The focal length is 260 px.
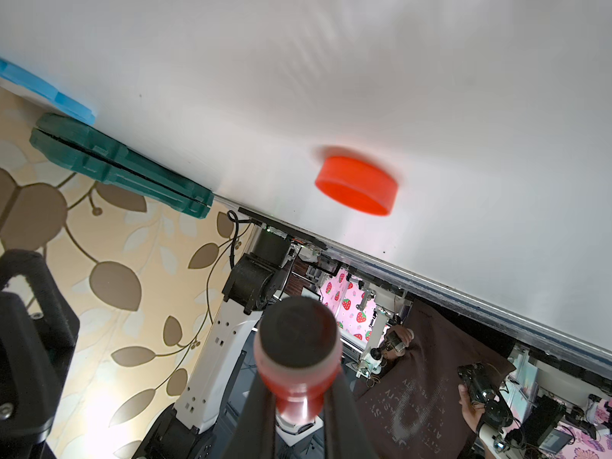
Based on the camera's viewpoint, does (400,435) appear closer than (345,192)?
No

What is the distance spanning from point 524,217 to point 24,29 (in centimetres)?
16.9

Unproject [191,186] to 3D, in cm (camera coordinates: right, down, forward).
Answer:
(-21.1, -7.4, 46.4)

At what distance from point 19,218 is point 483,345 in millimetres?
1250

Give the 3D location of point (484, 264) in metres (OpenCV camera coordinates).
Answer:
(0.091, 0.016, 0.135)

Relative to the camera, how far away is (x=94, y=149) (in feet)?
1.108

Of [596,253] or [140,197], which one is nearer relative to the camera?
[596,253]

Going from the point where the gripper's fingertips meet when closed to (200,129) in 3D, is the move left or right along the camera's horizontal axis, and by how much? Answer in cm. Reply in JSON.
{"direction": "left", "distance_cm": 4.7}

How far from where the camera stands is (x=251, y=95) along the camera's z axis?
0.213 feet

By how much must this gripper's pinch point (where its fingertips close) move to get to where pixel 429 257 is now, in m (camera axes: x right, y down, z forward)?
(0.088, -0.031, 0.086)

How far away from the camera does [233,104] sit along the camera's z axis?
0.075 meters

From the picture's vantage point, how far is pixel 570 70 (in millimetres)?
31

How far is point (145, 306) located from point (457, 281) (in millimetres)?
705

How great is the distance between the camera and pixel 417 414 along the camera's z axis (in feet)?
3.347

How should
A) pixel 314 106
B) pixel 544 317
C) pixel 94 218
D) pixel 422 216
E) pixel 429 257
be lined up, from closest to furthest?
pixel 314 106 → pixel 422 216 → pixel 429 257 → pixel 544 317 → pixel 94 218

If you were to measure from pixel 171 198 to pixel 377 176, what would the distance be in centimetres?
46.4

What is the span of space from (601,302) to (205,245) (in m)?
0.760

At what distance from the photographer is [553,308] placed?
0.539 ft

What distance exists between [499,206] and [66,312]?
27.8cm

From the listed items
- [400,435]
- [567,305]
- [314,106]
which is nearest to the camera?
[314,106]

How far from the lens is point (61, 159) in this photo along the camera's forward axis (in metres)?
0.323

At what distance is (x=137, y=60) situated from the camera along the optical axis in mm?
74

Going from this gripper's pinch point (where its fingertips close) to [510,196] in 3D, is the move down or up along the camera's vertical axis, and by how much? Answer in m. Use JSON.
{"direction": "up", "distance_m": 0.056}

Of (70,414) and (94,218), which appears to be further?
(70,414)

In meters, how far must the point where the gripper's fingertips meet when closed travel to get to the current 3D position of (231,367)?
0.427

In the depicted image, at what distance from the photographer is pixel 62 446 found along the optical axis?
23.33 inches

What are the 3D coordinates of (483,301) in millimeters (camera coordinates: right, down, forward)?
(174, 66, 259)
